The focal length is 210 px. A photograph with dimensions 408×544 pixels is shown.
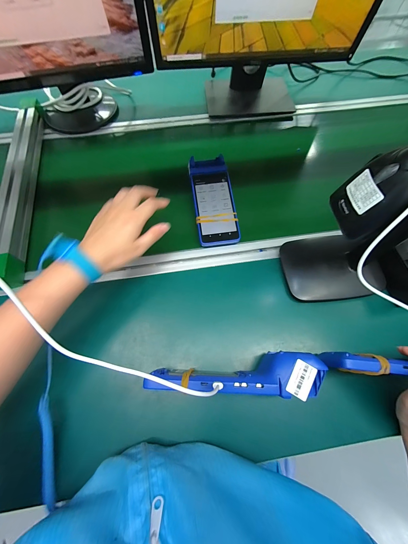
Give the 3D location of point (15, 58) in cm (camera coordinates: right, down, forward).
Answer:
(-41.6, -47.2, 46.5)

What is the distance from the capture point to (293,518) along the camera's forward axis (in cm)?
19.3

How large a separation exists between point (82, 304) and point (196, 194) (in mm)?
298

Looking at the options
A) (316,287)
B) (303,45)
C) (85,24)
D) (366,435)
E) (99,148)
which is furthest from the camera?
(99,148)

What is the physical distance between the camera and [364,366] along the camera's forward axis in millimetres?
257

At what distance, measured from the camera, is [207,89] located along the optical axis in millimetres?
648

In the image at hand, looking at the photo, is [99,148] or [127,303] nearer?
[127,303]

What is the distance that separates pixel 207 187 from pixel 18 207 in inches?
14.92

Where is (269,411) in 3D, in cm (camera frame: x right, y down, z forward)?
(9.9, 20.9, 31.5)

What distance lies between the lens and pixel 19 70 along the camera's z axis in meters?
0.483

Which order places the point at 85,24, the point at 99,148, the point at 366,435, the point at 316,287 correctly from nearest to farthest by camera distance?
1. the point at 366,435
2. the point at 316,287
3. the point at 85,24
4. the point at 99,148

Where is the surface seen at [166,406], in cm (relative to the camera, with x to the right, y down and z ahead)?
(-5.6, 20.0, 31.3)

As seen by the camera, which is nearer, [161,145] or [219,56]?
[219,56]

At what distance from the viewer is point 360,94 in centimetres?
71.0

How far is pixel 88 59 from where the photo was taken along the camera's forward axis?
49.8cm

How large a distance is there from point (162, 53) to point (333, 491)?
4.338ft

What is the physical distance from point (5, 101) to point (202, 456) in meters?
0.901

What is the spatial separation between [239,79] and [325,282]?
0.635 metres

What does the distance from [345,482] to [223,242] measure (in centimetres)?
81.9

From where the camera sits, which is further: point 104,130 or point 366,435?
point 104,130

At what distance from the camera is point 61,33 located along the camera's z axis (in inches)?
17.70

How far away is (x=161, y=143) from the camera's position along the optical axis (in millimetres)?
731

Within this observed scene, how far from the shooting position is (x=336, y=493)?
2.133 feet
